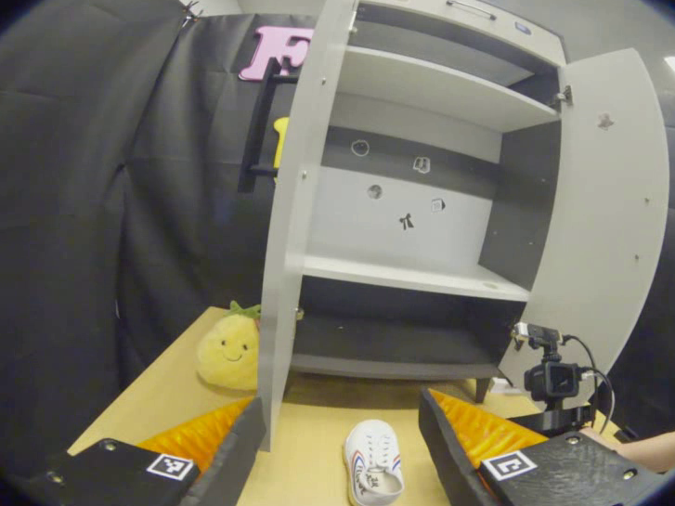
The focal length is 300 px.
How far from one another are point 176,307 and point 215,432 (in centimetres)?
100.4

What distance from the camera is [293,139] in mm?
198

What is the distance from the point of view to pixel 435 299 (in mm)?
780

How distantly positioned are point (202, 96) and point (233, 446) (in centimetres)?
106.5

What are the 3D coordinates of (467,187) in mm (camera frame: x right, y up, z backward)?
(344, 199, -715)

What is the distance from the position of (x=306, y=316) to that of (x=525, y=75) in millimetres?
932

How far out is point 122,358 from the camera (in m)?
0.884

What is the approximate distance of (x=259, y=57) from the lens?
79.0 cm

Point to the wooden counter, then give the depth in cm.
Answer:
(170, 382), 50.2 cm

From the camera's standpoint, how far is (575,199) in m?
0.416

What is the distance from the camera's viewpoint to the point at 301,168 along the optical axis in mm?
213

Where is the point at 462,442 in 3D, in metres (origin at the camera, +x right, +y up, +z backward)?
(0.051, -0.089, -0.090)

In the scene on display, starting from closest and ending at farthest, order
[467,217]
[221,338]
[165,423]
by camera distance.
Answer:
[165,423] → [221,338] → [467,217]

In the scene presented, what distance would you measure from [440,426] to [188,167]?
99.4 cm

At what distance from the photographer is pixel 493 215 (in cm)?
70.2

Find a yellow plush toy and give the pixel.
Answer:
(229, 350)

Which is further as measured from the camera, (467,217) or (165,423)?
(467,217)

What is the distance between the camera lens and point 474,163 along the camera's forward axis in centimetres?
70.2
